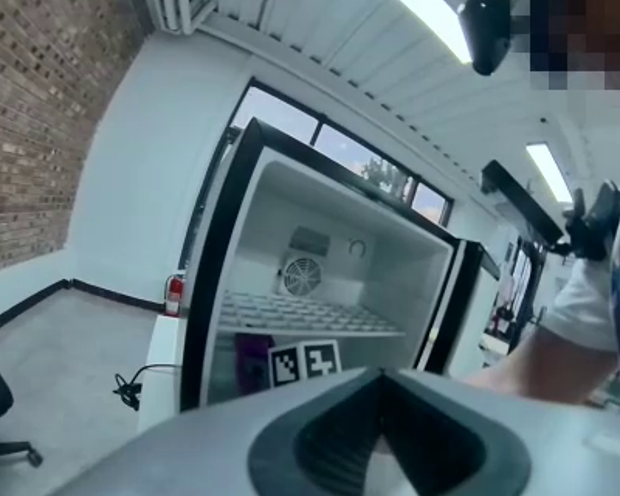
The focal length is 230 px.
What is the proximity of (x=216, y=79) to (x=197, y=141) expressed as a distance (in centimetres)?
62.7

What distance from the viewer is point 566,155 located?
1359mm

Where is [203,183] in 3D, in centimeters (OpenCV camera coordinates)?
(-106.4, -62.8, 231.4)

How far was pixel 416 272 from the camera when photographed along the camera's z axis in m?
0.432

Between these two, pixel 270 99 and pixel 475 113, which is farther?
pixel 270 99

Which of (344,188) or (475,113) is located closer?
(344,188)

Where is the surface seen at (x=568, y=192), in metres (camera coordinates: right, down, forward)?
(2.474, -0.605, 1.395)

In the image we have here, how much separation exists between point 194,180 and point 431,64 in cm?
235.5

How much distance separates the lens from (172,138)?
2068 mm

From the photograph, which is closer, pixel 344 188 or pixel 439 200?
pixel 344 188

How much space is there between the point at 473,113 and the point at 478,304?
7.431 ft

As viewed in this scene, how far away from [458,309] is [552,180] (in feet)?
7.717

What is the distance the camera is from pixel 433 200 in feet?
10.712

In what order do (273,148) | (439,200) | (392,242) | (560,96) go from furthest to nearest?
(439,200)
(560,96)
(392,242)
(273,148)

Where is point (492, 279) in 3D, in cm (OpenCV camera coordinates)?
(45.7, 8.0, 47.3)

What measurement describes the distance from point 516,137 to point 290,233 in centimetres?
261.4

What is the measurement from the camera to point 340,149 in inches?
106.43

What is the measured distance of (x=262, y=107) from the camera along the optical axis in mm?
2380

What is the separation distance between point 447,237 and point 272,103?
2648 mm

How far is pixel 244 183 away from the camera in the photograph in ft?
0.697

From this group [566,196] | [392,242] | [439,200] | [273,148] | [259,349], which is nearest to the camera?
[273,148]

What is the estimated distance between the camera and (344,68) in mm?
2021

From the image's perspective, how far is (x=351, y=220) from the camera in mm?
483
